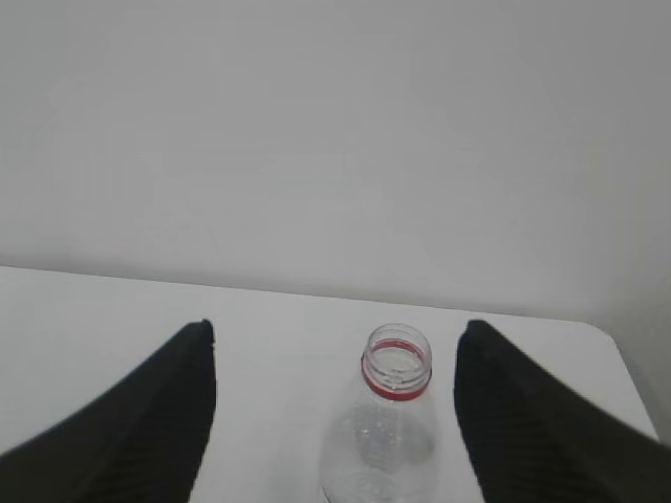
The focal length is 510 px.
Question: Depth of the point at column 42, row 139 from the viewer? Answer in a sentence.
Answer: In this image, the depth of the point at column 42, row 139 is roughly 50.7 centimeters.

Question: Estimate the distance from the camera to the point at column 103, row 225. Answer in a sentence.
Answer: In camera coordinates, the point at column 103, row 225 has a depth of 56.3 centimeters.

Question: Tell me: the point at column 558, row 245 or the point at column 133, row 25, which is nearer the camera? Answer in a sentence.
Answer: For the point at column 558, row 245 versus the point at column 133, row 25, closer to the camera is the point at column 133, row 25.

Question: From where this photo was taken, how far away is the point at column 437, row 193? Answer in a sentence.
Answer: Relative to the camera, the point at column 437, row 193 sits at a depth of 49.6 centimeters.

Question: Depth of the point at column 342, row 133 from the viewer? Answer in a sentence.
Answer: The depth of the point at column 342, row 133 is 47.0 centimeters.

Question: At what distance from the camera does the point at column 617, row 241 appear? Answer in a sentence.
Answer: The point at column 617, row 241 appears at a camera distance of 50.5 centimeters.

